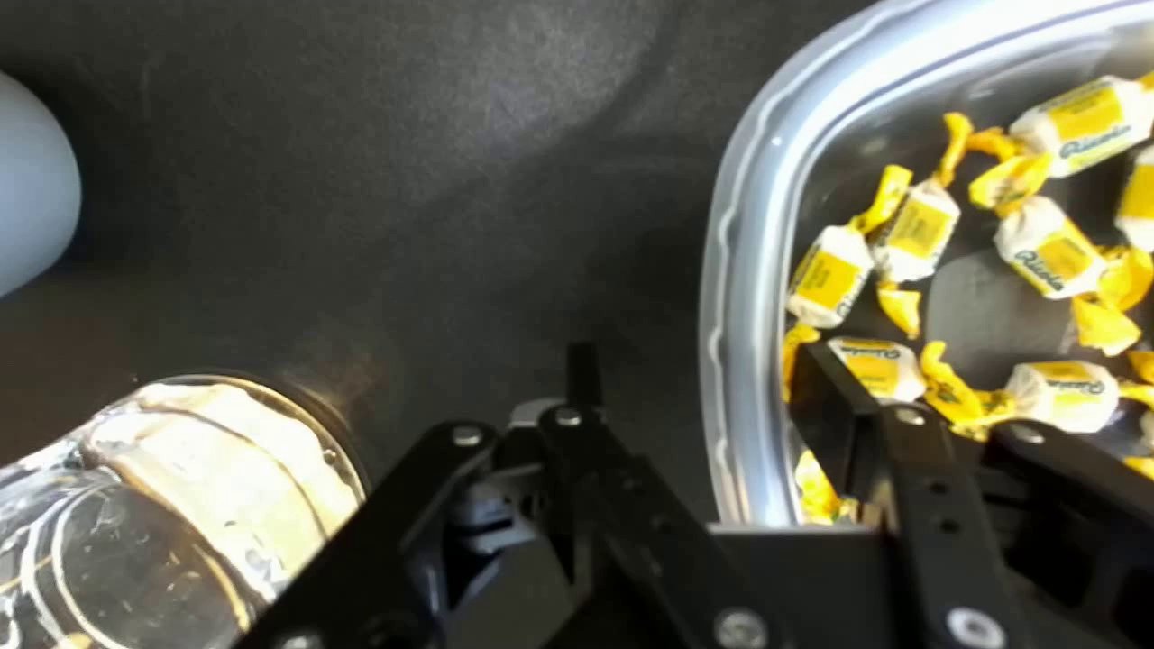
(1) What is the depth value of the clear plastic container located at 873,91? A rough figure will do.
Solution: Maybe 12cm.
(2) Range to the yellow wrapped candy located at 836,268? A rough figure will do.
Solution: Its depth is about 17cm.
